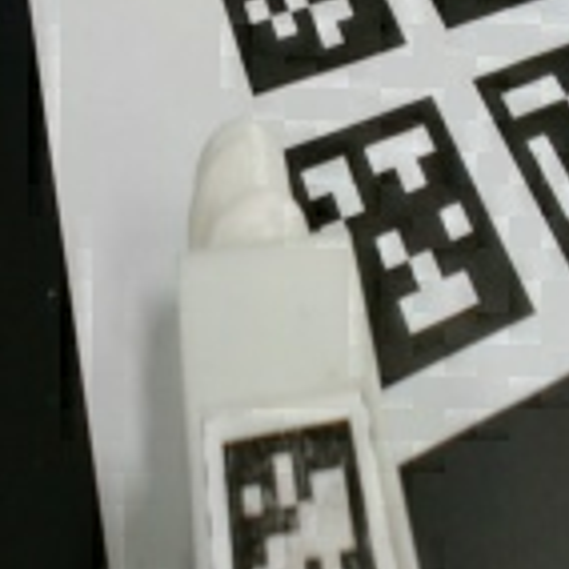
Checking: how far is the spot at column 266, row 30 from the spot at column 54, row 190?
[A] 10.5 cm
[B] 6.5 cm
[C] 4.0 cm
B
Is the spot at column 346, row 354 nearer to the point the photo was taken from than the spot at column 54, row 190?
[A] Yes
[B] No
A
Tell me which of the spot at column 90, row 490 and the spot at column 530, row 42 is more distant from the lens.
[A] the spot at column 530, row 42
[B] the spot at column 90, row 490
A
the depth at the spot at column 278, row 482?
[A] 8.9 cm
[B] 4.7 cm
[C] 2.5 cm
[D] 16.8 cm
A
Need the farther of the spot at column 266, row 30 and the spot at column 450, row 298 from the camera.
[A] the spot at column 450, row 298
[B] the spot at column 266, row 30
B
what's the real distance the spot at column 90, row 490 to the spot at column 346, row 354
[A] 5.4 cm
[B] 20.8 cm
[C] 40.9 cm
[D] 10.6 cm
A
